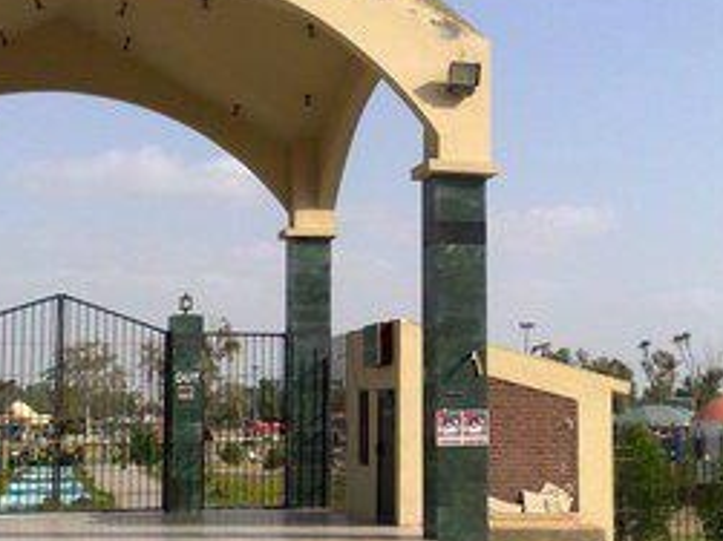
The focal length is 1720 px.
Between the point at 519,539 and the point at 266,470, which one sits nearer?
the point at 519,539

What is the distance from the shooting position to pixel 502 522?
1839 centimetres

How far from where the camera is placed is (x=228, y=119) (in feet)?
76.6

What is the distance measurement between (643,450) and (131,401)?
23.9 ft

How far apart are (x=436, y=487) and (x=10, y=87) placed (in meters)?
8.49

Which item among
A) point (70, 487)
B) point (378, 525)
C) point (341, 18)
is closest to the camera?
point (341, 18)

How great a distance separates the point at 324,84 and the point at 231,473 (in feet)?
45.5

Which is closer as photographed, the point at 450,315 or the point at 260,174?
the point at 450,315

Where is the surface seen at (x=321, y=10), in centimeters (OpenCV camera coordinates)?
(-39, -254, 1661)

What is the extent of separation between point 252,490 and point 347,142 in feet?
31.4

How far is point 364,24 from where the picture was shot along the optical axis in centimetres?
1676

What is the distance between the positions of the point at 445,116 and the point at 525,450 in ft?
16.0

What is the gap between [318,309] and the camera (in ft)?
76.7

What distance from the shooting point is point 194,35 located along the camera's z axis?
20.5 meters

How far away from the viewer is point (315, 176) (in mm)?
23533

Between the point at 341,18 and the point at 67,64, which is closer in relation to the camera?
the point at 341,18

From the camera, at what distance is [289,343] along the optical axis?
2326cm

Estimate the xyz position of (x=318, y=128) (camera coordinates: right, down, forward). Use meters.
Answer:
(-0.58, -1.92, 23.11)

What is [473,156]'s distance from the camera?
56.1 feet

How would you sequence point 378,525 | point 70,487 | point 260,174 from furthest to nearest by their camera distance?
point 70,487 → point 260,174 → point 378,525

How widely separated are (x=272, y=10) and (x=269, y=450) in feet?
36.4

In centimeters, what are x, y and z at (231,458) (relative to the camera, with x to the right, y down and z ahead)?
(-211, 308, 2859)

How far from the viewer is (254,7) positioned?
62.8ft
